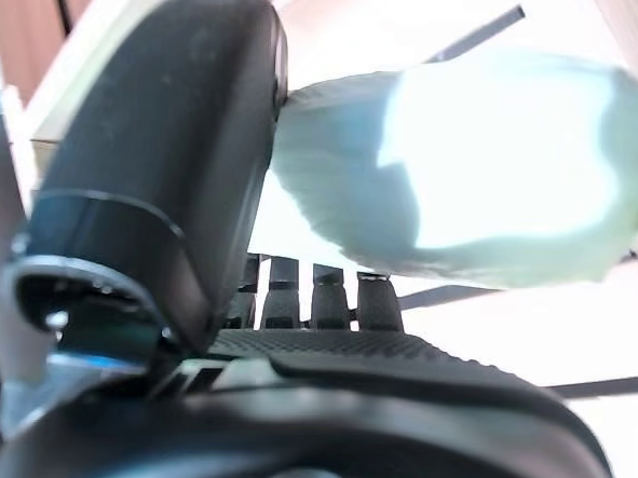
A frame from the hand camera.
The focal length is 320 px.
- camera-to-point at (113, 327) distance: 5.1 cm
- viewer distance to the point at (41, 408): 4.9 cm
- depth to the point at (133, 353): 5.0 cm
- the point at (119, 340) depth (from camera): 5.0 cm
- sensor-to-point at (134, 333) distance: 5.1 cm
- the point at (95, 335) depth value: 5.0 cm
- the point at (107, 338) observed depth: 5.0 cm
